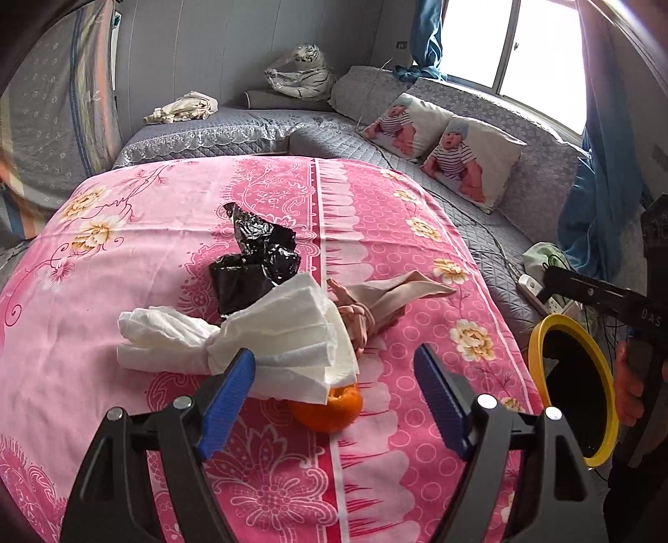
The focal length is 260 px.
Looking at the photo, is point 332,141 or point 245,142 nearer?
point 332,141

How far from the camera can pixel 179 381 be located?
150 millimetres

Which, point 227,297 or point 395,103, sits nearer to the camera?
point 227,297

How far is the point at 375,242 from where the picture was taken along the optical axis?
0.920ft

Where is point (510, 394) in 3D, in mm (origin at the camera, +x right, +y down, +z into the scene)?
(155, 97, 172)

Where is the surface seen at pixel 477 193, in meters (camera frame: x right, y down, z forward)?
(0.562, -0.357, 0.847)

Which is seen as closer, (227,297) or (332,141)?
(227,297)

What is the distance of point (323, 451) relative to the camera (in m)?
0.140

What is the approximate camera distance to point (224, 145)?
3.541ft

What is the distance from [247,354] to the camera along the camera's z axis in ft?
0.364

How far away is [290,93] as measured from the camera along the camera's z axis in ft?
5.159

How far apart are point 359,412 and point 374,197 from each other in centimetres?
29.9

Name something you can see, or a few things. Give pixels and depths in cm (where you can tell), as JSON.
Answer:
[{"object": "black plastic bag", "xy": [251, 263], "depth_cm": 18.5}, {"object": "knotted beige cloth", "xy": [376, 305], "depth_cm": 19.7}, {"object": "yellow-rimmed bin", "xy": [601, 376]}, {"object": "toy tiger", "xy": [301, 71], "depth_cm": 150.2}, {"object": "pink flowered cloth", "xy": [125, 259], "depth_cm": 21.1}, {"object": "grey quilted sofa", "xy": [259, 130], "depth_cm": 112.1}]

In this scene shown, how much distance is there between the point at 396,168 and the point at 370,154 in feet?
0.455

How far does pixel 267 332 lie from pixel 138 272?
0.190 metres

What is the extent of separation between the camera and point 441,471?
5.04 inches

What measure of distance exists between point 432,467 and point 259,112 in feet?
6.340

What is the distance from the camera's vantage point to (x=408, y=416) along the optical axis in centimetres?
16.1
